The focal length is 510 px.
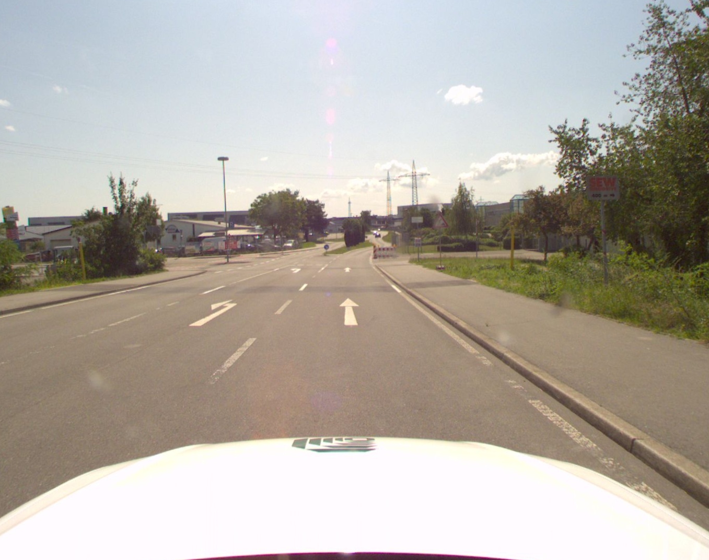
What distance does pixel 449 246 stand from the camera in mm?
58614

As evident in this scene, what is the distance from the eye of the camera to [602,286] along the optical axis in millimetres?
10343

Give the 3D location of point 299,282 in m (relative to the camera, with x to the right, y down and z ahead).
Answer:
(-2.39, 0.09, 21.36)

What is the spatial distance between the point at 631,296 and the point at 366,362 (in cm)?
529

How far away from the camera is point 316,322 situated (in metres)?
10.3

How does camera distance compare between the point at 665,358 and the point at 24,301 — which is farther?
the point at 24,301

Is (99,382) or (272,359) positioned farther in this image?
(272,359)

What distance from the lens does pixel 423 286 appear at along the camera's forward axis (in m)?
17.4

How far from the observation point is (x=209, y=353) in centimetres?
737

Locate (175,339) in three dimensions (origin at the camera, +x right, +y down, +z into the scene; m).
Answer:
(-3.03, 0.98, 8.46)

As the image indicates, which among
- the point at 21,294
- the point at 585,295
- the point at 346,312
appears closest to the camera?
the point at 585,295

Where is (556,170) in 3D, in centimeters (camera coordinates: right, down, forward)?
(601, -327, 1538)

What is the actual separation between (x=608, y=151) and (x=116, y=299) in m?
15.9

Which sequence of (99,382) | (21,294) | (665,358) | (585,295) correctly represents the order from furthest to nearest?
(21,294) > (585,295) > (665,358) > (99,382)

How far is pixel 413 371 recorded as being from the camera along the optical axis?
20.4 ft

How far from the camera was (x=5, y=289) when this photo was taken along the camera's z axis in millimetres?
16952

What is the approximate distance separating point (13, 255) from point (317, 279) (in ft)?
39.4

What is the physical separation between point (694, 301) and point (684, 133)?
429 centimetres

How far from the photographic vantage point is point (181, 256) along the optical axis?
208ft

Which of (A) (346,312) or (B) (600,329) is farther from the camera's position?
(A) (346,312)

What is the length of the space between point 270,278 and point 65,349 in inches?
662

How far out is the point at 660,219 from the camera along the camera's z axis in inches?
491

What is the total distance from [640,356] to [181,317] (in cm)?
872
